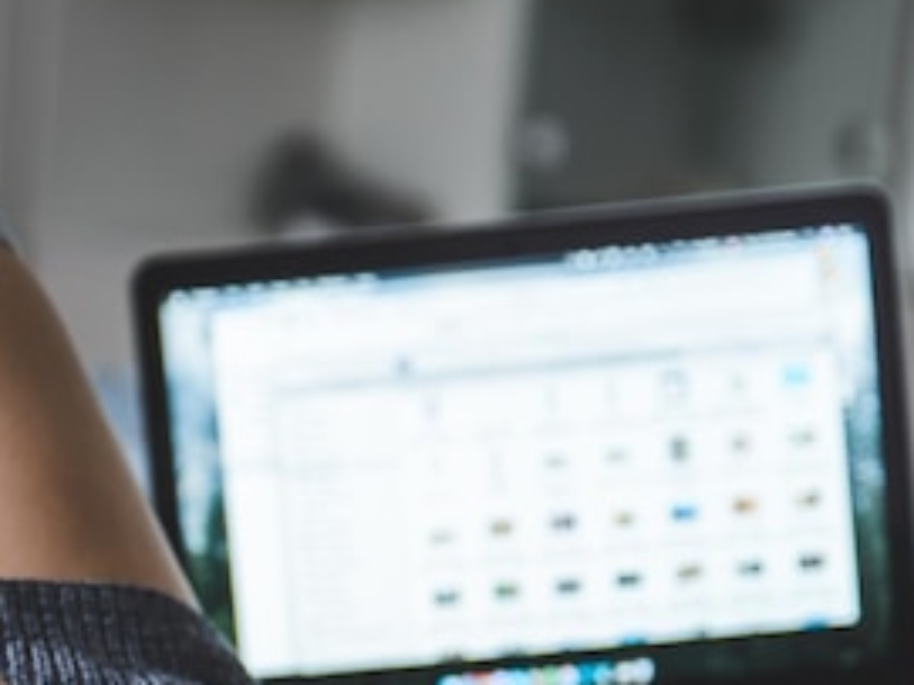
**In this image, is the laptop screen over 2.9 metres away from the camera?**
No.

**Depth estimate for the point at (622, 382), please. Use metres. Answer in a sentence.**
Measured from the camera, the point at (622, 382) is 1.64 metres away.

**camera to the point at (440, 298) distance pls
Use metres. Answer in a sentence.**
The range from the camera to the point at (440, 298) is 1.63 metres.

**Give me the range from the camera to the point at (534, 673). Use metres. Answer in a sentence.**
The point at (534, 673) lies at roughly 1.62 metres from the camera.

**Tell me how far into the scene the point at (382, 403) sits, measured from the camera. Use metres. Answer in a sentence.**
By my estimate, the point at (382, 403) is 1.63 metres from the camera.

